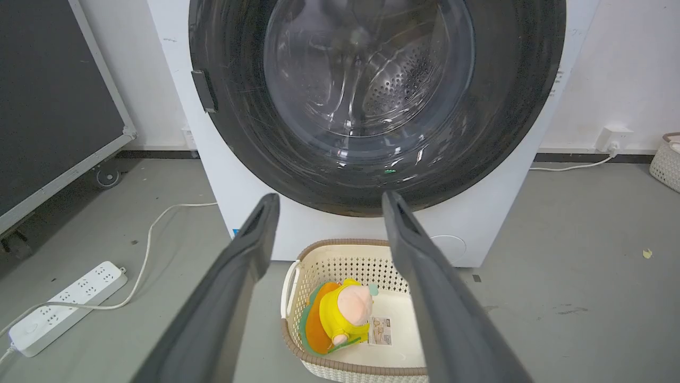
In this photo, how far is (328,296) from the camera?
1.627 feet

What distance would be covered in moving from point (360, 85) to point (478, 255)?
47.3 centimetres

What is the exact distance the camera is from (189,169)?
108.0cm

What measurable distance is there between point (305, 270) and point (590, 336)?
635 mm

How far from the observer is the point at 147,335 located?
549 millimetres

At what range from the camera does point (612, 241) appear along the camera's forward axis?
2.365ft

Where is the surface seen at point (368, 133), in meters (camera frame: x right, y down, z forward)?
(0.054, -0.125, 0.485)

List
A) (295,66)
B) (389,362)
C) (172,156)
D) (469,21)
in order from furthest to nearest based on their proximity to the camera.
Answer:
(172,156)
(389,362)
(295,66)
(469,21)

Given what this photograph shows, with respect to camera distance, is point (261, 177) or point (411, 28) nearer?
point (411, 28)

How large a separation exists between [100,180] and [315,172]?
3.340 feet

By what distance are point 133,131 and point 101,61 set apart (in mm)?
268

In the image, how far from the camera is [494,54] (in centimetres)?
33.9

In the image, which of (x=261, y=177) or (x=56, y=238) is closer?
(x=261, y=177)

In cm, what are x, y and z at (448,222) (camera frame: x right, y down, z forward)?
(23.0, 4.6, 54.4)

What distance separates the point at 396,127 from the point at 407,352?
441mm

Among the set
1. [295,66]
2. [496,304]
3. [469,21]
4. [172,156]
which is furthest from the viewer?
[172,156]

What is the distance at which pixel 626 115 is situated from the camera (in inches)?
35.24

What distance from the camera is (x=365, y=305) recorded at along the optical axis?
1.486 ft

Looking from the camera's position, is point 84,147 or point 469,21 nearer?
point 469,21

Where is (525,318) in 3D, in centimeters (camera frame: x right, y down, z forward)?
(41.9, 26.7, 56.5)

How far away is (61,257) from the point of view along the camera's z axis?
71.8 centimetres

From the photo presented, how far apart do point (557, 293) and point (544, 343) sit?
6.05 inches

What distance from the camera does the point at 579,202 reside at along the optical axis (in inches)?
33.50
